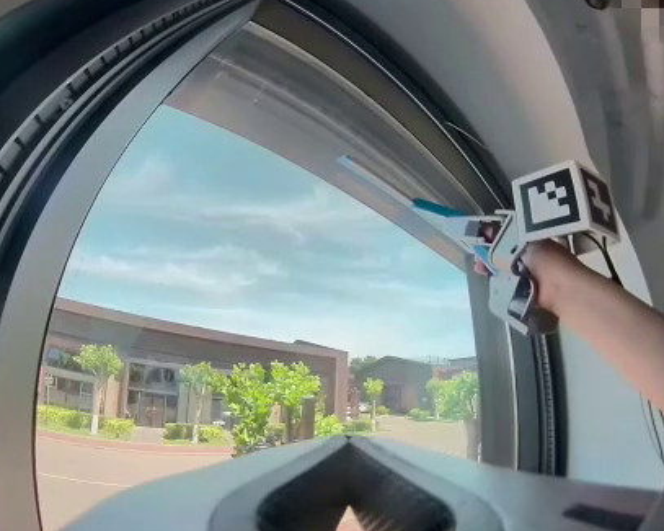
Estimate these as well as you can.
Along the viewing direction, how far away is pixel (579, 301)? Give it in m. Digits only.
0.166
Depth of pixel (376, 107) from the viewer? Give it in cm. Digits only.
47.9
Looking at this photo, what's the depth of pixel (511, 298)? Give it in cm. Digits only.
21.7
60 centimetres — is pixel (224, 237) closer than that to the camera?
Yes.
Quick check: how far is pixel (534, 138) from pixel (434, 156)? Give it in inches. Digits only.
11.8
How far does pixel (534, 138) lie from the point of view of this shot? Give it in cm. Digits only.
52.5
